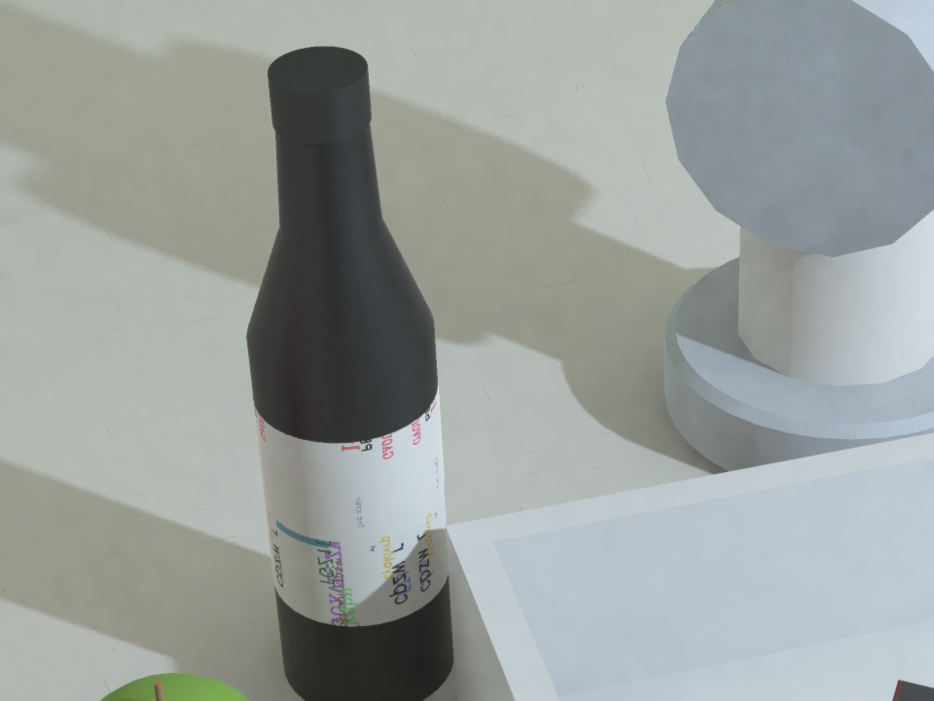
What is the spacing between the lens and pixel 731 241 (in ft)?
3.561

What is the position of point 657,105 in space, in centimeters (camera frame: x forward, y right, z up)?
(119.0, 9.1, 11.7)

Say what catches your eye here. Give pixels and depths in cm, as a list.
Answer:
- bottle (346, 408): 77.2 cm

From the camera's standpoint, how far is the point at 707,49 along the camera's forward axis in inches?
33.68

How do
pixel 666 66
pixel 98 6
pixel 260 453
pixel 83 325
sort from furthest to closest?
pixel 98 6 > pixel 666 66 > pixel 83 325 > pixel 260 453

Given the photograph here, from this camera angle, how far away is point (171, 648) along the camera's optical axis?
87.8cm

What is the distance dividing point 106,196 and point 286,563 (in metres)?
0.367

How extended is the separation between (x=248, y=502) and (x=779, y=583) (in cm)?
21.7

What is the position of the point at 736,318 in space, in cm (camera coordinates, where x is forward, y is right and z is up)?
(97.2, 10.5, 1.2)

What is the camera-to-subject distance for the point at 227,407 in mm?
999

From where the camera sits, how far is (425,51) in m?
1.248

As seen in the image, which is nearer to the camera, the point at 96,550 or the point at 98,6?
the point at 96,550

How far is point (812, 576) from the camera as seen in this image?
843 mm

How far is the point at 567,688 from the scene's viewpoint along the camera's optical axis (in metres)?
0.843

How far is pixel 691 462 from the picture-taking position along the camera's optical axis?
954 mm

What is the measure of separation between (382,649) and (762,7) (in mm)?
251

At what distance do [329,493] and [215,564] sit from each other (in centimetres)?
13.8

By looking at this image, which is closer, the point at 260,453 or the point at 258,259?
the point at 260,453
